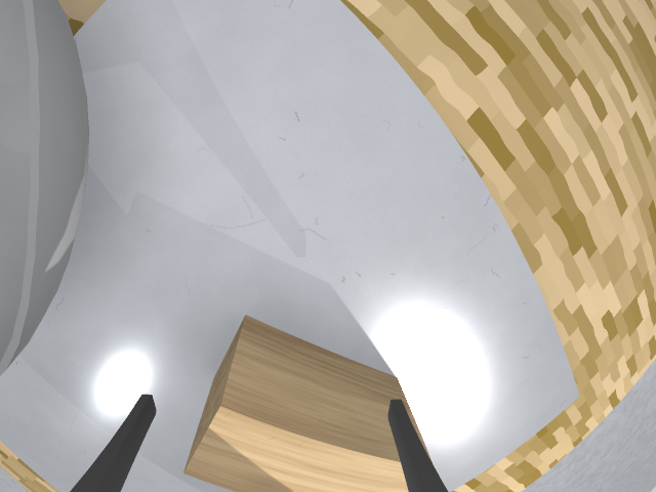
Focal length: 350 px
farther from lens, the block at column 296, row 419 or pixel column 652, row 154 ... pixel column 652, row 154
pixel column 180, row 64 depth (from camera) ... 12 cm
estimated 3D distance, the block at column 296, row 419 to pixel column 613, row 406 ... 30 cm
closer to camera (pixel column 554, row 372 vs pixel column 127, row 72) ... pixel column 127, row 72
deeper of pixel column 613, row 406 and pixel column 402, row 150 ... pixel column 613, row 406
estimated depth of pixel column 520, row 462 ... 21 cm
